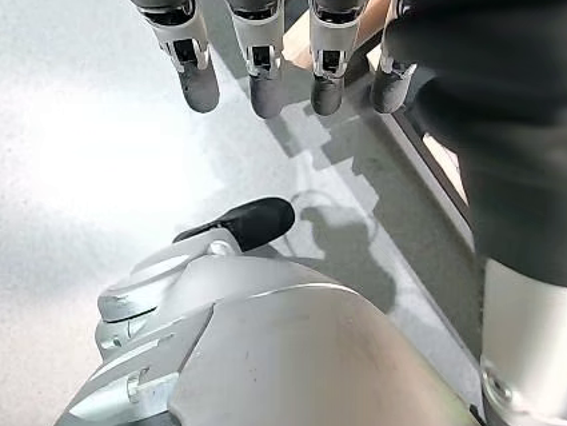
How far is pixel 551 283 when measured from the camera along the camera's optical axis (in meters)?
0.069

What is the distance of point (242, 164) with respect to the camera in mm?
672

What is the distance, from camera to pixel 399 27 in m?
0.065

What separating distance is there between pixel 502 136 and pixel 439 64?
14mm

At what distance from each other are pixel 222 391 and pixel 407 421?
0.048 meters

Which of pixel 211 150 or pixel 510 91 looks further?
pixel 211 150

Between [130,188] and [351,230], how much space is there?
1.164ft

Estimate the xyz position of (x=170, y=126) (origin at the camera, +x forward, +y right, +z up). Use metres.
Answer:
(0.665, -0.179, 0.138)

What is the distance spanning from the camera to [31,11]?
0.647 meters

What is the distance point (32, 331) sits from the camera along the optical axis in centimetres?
63.4

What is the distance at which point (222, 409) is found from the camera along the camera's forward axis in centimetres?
9.3

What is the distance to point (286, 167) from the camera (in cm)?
67.8

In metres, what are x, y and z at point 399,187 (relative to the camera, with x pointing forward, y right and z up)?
(0.680, 0.191, 0.042)

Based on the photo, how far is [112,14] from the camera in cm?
66.2

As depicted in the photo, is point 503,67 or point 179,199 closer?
point 503,67

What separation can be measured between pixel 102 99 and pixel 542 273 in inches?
27.33

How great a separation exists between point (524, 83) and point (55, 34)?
2.474 ft

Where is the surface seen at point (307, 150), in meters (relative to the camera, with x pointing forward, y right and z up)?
(0.680, 0.039, 0.103)

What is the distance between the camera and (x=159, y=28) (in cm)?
13.3

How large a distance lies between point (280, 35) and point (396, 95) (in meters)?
0.053

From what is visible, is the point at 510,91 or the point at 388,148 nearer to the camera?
the point at 510,91
